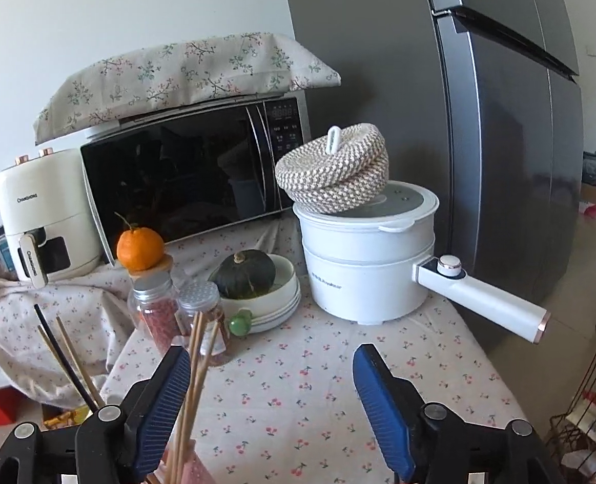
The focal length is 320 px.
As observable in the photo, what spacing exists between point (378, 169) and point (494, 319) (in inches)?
9.88

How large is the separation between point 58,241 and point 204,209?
33.5 cm

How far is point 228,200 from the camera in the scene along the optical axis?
0.634 m

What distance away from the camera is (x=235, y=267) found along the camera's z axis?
50.2 centimetres

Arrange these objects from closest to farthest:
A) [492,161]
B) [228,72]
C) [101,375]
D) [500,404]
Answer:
[500,404]
[492,161]
[228,72]
[101,375]

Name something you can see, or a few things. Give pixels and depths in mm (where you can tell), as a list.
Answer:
- air fryer [41,212]: 497 mm
- microwave [189,181]: 585 mm
- fridge [476,89]: 421 mm
- wooden chopsticks [194,371]
- squash [246,273]: 494 mm

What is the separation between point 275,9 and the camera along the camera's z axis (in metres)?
0.810

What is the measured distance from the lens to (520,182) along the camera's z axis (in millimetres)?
554

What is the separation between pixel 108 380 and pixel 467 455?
0.521 meters

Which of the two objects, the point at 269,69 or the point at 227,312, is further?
the point at 269,69

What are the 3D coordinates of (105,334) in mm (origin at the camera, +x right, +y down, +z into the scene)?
(-420, 196, 578)

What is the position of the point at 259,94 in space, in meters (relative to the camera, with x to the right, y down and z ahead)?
(-0.073, -0.302, 0.591)

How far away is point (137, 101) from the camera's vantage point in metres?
0.467

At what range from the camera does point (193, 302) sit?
0.396m

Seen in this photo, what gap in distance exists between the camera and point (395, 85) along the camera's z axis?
1.914 feet

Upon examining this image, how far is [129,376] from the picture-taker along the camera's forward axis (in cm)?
41.7

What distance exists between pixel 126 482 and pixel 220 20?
1.050 metres

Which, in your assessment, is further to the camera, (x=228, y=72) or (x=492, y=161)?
(x=228, y=72)
